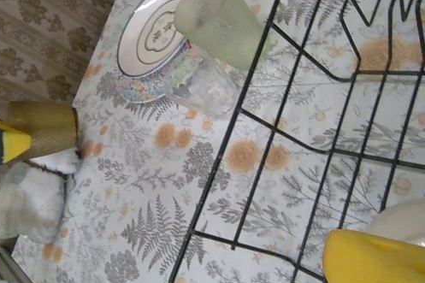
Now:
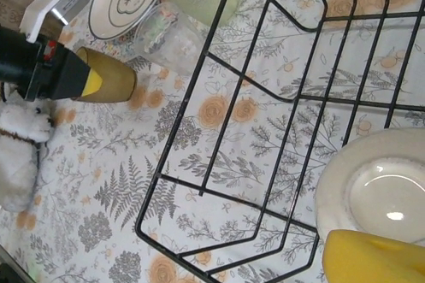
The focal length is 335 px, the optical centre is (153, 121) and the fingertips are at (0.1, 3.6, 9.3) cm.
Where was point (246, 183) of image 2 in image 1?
[278, 234]
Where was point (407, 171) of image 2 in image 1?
out of view
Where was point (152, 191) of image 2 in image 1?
[186, 246]
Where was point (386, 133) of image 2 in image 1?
out of view
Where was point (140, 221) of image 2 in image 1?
[173, 278]
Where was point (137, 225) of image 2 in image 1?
[170, 280]
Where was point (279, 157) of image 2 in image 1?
[313, 211]
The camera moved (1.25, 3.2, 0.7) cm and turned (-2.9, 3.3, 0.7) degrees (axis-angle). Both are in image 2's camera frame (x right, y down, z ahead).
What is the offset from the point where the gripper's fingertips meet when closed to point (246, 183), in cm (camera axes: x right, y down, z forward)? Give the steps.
Same point in image 1: (278, 234)
Lens distortion: small
With the camera's turn undone = (278, 234) rotated by (2.9, -3.3, -0.7) degrees = (256, 212)
Disparity in y = 212 - 183 = 29 px
Pixels from centre = 212 - 121 = 91 px
Depth = (focal length · move down - pixels from centre · move ahead) / disparity = (335 · 3.2 - 91 · 0.7) / 29 = (1072 - 63.7) / 29 = 1008.3 / 29 = 34.8 cm
Right of the camera = (x - centre x) · depth / focal length = (246 - 153) · 34.8 / 335 = 9.7 cm
Down from the camera = (y - centre y) · depth / focal length = (183 - 121) · 34.8 / 335 = 6.4 cm
From the fingertips = (right, down, depth) - fingertips = (9.7, 6.4, 34.8) - (0.1, 3.6, 9.3) = (9.6, 2.8, 25.5) cm
Would the fingertips close on that exact spot? no
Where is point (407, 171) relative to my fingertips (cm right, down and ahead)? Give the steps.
Same point in image 1: out of view, so can't triangulate
Depth by eye ≈ 17.7 cm
Right of the camera ≈ 13.6 cm
Down from the camera ≈ 2.7 cm
From the fingertips = (right, down, depth) - fingertips = (13.6, 2.7, 17.7) - (0.1, 3.6, 9.3) = (13.5, -0.9, 8.4) cm
Would the fingertips close on that exact spot? no
